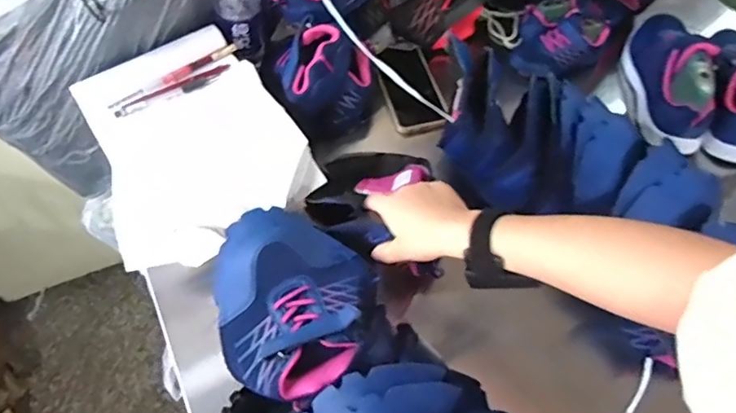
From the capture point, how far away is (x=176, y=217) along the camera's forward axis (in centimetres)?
56.3

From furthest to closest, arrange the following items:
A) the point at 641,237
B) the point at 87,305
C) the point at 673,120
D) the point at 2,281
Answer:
the point at 87,305 → the point at 2,281 → the point at 673,120 → the point at 641,237

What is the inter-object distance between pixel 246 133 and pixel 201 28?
0.567 feet

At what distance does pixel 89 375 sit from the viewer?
1.345m

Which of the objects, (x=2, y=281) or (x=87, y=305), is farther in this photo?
(x=87, y=305)

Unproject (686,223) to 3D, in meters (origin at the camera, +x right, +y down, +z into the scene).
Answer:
(0.315, 0.015, 0.534)

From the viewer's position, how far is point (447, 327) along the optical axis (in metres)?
0.718

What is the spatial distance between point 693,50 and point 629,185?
272mm

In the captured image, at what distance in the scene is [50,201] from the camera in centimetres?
110.0

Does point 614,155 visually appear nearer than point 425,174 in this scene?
Yes

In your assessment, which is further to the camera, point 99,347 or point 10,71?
point 99,347

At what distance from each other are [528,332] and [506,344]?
32mm

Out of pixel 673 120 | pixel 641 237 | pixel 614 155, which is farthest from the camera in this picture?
pixel 673 120

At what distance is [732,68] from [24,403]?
5.158ft

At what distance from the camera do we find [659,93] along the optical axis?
0.701 metres

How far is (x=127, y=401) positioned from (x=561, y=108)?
3.986 feet

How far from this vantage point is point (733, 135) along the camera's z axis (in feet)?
2.293

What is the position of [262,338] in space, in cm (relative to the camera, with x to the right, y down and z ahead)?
(-10.4, 12.7, 52.5)

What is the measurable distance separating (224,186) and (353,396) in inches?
10.67

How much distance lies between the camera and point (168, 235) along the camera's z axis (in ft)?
1.830

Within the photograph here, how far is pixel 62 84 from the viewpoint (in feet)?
2.084

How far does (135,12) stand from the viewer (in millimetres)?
600

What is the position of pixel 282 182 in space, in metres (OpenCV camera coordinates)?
(-0.099, -0.029, 0.601)
